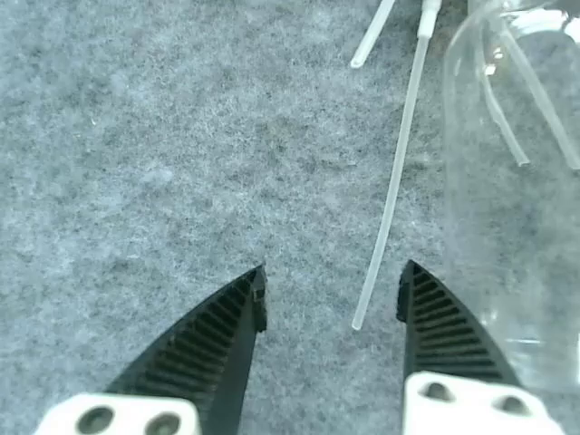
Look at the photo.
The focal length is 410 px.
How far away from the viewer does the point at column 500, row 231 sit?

About 12.6 cm.

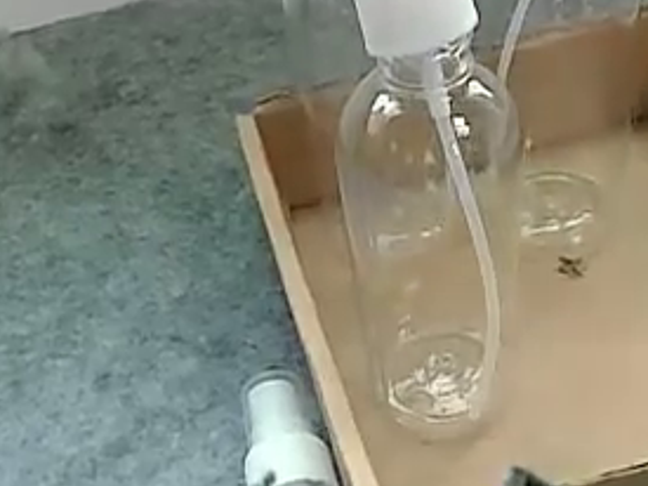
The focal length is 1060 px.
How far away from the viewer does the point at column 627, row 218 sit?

About 32.0 cm.

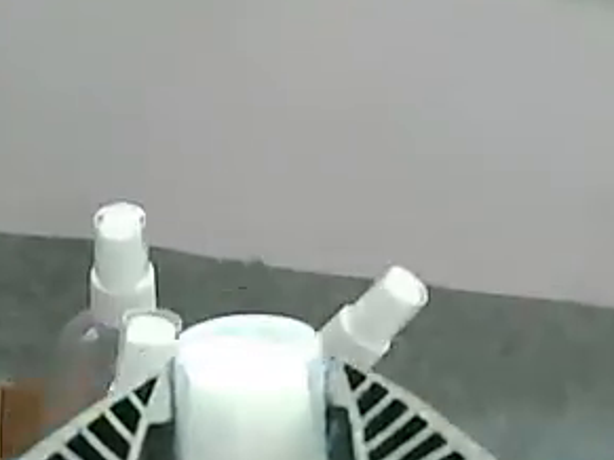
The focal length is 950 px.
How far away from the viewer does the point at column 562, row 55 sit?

About 63.3 cm.

